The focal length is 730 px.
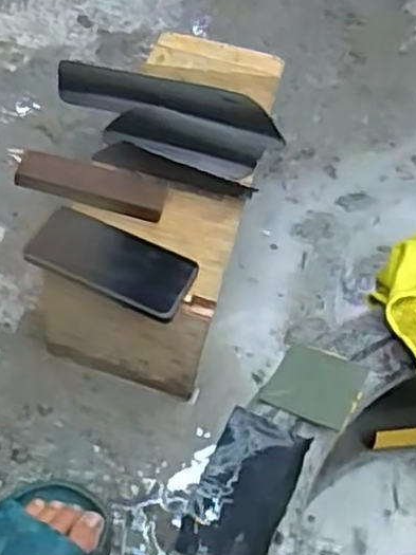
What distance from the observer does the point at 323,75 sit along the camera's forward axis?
4.059 ft

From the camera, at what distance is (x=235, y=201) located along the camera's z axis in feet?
2.629

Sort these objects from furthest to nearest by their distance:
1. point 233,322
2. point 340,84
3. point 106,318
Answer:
point 340,84 > point 233,322 > point 106,318

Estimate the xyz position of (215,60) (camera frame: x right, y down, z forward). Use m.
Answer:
(0.010, -0.286, 0.941)

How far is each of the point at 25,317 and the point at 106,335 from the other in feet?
0.485

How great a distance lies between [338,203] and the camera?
1.074 m

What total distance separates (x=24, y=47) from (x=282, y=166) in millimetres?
490

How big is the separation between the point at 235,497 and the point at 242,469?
0.021m

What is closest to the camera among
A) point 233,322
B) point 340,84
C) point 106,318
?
point 106,318

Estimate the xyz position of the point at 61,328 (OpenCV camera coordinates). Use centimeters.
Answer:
(-16.3, 5.4, 82.4)

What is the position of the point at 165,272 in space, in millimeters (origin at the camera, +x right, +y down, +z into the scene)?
(-42, -7, 725)

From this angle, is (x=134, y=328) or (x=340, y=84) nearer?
(x=134, y=328)

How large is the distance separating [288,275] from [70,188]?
0.345 metres

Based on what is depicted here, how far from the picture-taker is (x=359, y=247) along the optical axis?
104.5 centimetres

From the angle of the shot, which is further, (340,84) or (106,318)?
(340,84)

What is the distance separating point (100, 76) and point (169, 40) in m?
0.155

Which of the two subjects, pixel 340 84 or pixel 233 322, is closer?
pixel 233 322

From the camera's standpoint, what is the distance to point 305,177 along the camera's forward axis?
43.25 inches

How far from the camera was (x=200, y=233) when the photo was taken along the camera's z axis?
772 millimetres

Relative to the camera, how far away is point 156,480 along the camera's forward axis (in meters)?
0.806

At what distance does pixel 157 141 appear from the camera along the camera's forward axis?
2.755 feet

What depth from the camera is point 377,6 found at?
4.528ft

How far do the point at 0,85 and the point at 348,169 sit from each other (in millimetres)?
568
